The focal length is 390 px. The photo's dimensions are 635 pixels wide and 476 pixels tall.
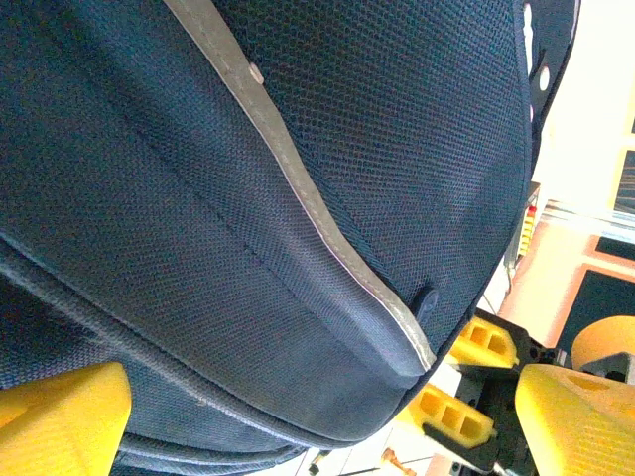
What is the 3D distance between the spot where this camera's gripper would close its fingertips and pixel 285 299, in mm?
28

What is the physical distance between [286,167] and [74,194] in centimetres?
4.4

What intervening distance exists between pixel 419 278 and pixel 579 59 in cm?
54.2

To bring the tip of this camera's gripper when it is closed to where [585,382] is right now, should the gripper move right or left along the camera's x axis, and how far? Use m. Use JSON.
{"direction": "right", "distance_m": 0.055}

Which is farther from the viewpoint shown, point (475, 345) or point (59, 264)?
point (475, 345)

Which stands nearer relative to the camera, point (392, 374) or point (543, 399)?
point (543, 399)

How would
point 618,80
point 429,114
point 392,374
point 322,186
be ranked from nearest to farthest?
point 322,186, point 429,114, point 392,374, point 618,80

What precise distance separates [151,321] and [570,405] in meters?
0.09

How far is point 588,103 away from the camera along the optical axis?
57.2 cm

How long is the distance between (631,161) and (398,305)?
71.7 centimetres

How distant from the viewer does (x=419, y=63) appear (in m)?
0.11

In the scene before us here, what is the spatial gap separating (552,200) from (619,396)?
36.04 inches

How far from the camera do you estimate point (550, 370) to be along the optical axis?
8.5cm

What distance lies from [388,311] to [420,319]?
0.093 feet

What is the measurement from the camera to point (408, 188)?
0.13m

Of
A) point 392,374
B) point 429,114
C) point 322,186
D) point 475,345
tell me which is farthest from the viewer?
point 475,345

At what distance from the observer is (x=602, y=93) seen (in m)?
0.55

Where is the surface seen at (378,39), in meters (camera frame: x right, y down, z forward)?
(0.016, -0.052, 0.101)

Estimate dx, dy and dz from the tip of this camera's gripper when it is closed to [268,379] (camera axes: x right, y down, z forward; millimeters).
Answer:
(-15, 6, 20)

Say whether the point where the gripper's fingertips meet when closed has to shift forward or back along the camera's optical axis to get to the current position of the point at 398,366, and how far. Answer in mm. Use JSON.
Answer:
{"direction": "forward", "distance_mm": 70}

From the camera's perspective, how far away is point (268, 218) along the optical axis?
0.318ft

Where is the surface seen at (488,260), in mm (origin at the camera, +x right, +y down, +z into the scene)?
(83, 10, 188)

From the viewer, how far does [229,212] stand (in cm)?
9.3

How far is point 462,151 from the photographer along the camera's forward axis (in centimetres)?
14.3

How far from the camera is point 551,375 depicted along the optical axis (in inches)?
3.25

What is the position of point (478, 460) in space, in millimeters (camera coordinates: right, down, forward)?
(84, 114, 201)
